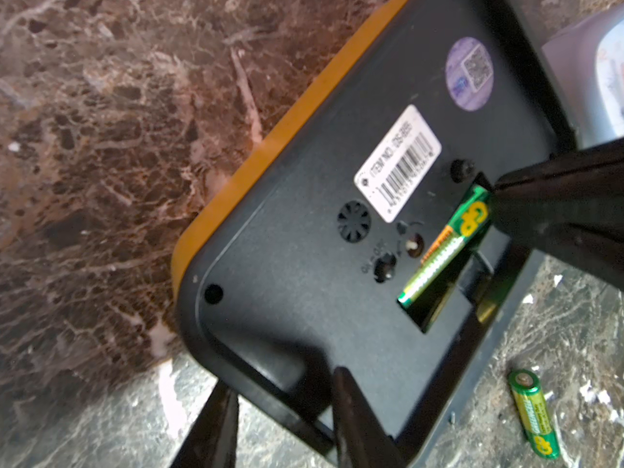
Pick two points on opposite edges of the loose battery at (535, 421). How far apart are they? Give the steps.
Actual size: about 5.1 cm
Edges: (519, 369), (548, 459)
Size in the image = sqrt((548 - 519)^2 + (459 - 369)^2) = 95 px
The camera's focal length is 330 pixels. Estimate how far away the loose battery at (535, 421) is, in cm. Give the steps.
Depth = focal length * actual size / size in the image = 330 * 5.1 / 95 = 17.7 cm
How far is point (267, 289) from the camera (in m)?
0.084
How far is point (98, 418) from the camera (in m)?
0.105
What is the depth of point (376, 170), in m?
0.096
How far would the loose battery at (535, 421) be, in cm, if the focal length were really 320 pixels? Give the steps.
Depth = focal length * actual size / size in the image = 320 * 5.1 / 95 = 17.2 cm
